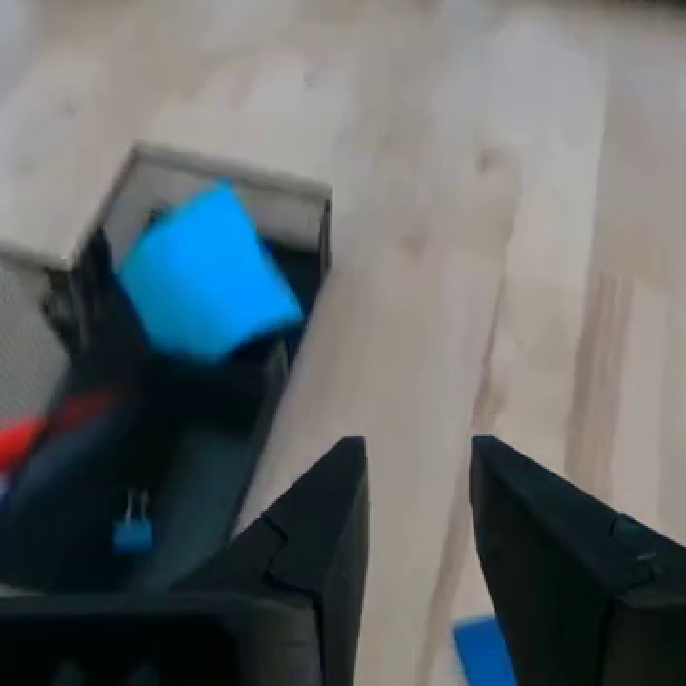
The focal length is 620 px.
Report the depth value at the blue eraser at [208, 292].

About 29.0 cm.

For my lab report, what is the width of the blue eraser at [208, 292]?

About 6.9 cm.

